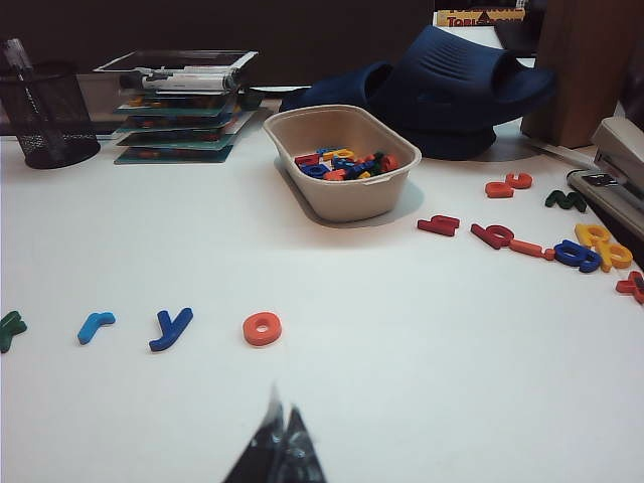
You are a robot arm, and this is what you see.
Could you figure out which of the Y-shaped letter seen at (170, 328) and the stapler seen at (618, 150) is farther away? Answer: The stapler
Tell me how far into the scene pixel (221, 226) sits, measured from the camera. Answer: 40.7 cm
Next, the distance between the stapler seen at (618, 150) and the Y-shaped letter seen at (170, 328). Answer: 37.6 cm
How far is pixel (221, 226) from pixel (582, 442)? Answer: 30.6 cm
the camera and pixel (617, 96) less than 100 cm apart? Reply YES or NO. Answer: YES
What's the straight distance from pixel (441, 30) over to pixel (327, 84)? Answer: 14.4 cm
